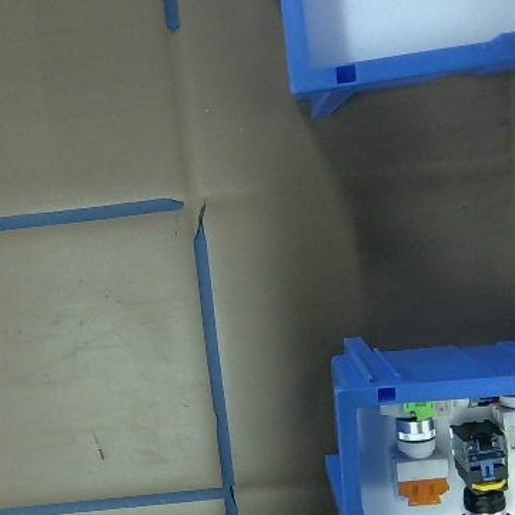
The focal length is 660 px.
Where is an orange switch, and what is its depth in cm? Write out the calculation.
Pixel: (424, 491)
Endpoints: (400, 494), (447, 490)
Size in pixels = sqrt((447 - 400)^2 + (494 - 490)^2) = 47 px
Actual size ≈ 3.3 cm
Distance from the camera = focal length * actual size / size in pixels = 660 * 3.3 / 47 = 46.3 cm
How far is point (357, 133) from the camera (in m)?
0.48
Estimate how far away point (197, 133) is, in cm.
48.7
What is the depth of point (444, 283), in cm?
50.2
